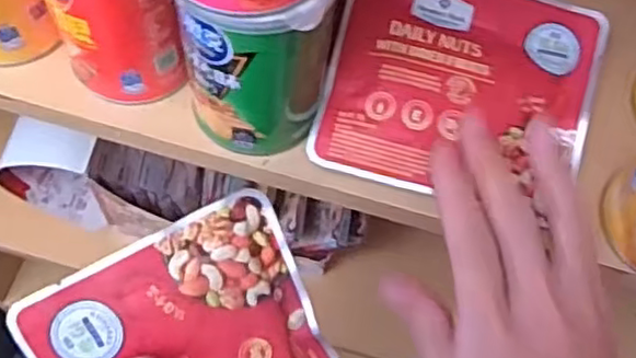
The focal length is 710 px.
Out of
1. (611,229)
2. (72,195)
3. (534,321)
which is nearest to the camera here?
(534,321)

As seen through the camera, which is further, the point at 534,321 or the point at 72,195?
the point at 72,195

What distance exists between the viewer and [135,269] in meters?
0.30

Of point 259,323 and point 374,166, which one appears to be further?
point 374,166

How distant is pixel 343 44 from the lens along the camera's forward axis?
1.194 ft

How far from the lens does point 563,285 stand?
0.959 ft

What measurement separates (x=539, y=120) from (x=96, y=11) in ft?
0.64

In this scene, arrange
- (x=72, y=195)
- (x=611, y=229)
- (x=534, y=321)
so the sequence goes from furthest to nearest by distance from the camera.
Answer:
(x=72, y=195), (x=611, y=229), (x=534, y=321)

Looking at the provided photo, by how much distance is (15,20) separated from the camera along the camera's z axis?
0.35m

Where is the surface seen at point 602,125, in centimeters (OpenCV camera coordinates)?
(16.5, -3.1, 41.8)

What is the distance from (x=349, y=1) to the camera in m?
0.37

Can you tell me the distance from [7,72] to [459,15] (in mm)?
240

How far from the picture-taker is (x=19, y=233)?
2.267 ft

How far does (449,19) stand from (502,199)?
12.1 cm

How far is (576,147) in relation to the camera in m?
0.36

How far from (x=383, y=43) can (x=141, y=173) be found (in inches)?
10.98

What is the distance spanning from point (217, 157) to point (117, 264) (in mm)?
85

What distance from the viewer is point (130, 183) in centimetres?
57.6

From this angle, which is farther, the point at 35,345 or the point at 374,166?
the point at 374,166

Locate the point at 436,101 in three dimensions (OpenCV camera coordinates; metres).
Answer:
(0.058, -0.038, 0.353)

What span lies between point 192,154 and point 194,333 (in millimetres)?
101

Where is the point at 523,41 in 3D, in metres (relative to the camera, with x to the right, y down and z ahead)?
(0.106, -0.071, 0.371)

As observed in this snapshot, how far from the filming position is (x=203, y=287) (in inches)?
11.88
